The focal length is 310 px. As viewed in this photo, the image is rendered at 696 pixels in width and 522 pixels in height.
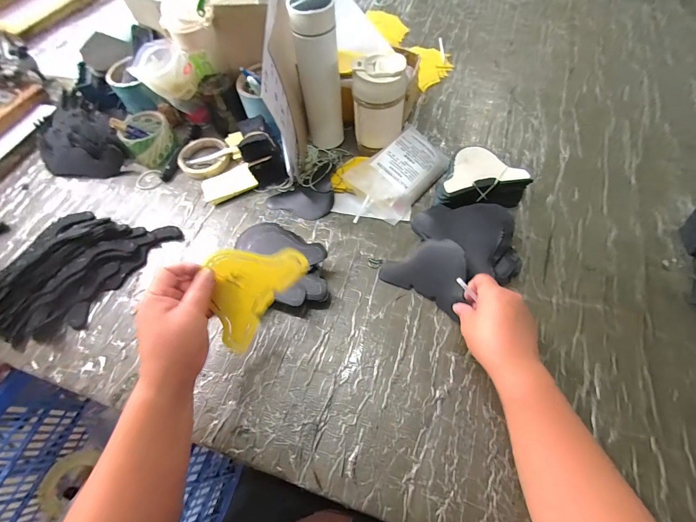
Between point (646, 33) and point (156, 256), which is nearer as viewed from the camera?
point (156, 256)

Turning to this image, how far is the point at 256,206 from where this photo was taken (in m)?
0.548

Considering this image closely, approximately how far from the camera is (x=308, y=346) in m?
0.419

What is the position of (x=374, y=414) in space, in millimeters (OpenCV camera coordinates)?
(31, 182, 371)

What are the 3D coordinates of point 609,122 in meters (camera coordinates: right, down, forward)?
(0.475, -0.251, 0.568)

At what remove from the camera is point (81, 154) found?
0.589 m

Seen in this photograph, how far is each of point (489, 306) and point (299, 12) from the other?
1.438 feet

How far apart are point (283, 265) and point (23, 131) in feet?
2.445

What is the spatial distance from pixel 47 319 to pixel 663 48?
1210 millimetres

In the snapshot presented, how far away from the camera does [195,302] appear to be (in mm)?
314

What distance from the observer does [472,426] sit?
0.357 metres

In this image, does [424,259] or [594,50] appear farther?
[594,50]

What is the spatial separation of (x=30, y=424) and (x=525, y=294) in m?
0.971

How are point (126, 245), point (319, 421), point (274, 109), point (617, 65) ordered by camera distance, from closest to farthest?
point (319, 421), point (274, 109), point (126, 245), point (617, 65)

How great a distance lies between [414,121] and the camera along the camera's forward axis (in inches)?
24.38

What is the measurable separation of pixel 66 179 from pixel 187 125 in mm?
252

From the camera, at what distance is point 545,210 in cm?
49.8

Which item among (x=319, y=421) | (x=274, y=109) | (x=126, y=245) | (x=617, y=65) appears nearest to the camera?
(x=319, y=421)

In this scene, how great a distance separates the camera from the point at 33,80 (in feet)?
2.306

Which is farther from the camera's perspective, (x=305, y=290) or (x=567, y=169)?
(x=567, y=169)

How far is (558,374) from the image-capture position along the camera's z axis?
379mm

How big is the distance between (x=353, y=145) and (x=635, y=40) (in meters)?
0.649

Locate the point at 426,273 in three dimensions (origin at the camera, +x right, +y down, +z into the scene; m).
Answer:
(0.110, 0.017, 0.441)
